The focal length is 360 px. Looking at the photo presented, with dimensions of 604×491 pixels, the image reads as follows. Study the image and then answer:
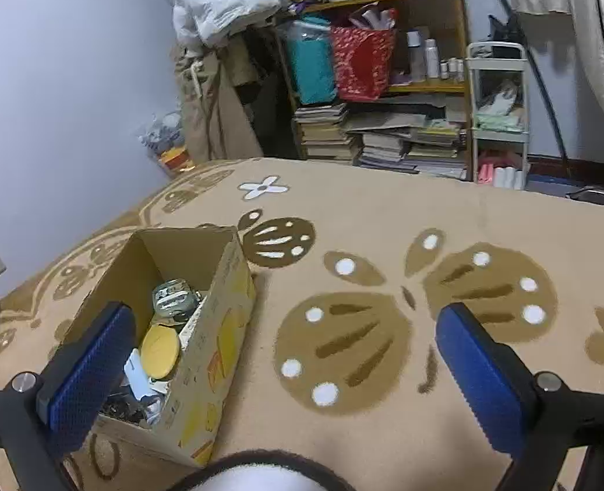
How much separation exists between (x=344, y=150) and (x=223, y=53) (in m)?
0.596

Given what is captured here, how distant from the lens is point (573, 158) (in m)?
1.090

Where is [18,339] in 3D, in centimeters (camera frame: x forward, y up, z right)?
(42.5, -16.5, -44.0)

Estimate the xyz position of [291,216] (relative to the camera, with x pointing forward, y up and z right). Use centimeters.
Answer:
(56.8, 4.6, -1.7)

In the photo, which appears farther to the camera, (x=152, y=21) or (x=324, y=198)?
(x=152, y=21)

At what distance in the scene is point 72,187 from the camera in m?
1.197

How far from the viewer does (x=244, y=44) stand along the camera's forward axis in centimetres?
122.4

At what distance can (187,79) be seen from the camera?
4.010ft

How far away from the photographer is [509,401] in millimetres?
69

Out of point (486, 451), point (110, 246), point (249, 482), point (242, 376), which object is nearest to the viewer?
point (486, 451)

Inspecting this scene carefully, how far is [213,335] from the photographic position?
316 millimetres

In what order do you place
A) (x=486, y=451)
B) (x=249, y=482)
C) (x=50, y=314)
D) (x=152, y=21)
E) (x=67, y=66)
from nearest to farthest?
(x=486, y=451), (x=249, y=482), (x=50, y=314), (x=67, y=66), (x=152, y=21)

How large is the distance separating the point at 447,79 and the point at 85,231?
1.484 metres

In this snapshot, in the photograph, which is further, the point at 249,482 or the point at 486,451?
the point at 249,482

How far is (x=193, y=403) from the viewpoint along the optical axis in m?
0.267

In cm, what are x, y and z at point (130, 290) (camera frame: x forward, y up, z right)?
(39.8, -5.9, -20.5)

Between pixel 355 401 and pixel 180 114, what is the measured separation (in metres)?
1.428

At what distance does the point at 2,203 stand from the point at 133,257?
3.510 ft

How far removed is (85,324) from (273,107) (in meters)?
1.290

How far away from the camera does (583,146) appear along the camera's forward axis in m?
1.040

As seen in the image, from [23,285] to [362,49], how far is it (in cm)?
109.5

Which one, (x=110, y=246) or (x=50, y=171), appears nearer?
(x=110, y=246)

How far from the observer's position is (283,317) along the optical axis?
412 mm
